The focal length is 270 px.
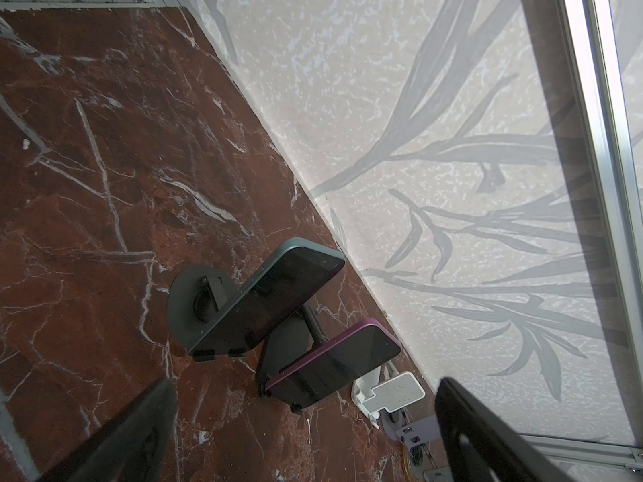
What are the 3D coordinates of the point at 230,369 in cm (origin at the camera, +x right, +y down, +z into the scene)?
(-10.1, 13.2, 29.3)

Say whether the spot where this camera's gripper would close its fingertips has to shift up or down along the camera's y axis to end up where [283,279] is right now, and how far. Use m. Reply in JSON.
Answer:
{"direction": "up", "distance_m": 0.023}

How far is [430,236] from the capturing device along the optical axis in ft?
1.70

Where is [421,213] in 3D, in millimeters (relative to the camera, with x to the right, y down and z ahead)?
(177, -46, 498)

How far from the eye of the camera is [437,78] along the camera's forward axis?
1.242ft

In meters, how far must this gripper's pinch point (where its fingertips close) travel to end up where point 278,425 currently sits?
0.28

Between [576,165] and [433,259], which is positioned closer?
[576,165]

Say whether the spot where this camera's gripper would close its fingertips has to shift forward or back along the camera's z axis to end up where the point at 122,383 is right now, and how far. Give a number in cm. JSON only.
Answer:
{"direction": "forward", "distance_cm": 12.0}

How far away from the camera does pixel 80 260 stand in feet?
0.70

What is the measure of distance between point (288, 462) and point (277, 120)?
0.48 m

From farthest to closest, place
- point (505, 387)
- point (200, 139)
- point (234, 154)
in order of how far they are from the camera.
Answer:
point (505, 387)
point (234, 154)
point (200, 139)

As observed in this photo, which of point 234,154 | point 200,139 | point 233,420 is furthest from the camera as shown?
point 234,154

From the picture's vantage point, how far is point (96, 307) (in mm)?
213

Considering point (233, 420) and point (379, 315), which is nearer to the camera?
point (233, 420)

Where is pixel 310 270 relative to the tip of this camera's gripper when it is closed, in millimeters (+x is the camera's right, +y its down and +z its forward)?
(-2, -29, 115)

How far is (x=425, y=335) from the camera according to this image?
0.67 meters

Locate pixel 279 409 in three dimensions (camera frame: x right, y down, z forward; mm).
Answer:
(-52, 193, 330)

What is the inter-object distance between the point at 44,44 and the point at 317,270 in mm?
312

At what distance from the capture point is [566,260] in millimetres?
466

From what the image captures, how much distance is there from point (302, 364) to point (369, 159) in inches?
13.02

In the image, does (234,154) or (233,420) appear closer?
(233,420)

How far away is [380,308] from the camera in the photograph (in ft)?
2.15

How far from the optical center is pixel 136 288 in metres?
0.24

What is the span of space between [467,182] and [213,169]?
38.4cm

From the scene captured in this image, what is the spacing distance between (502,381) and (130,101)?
0.87 metres

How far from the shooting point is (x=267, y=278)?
0.19m

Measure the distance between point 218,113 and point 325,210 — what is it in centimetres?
25.9
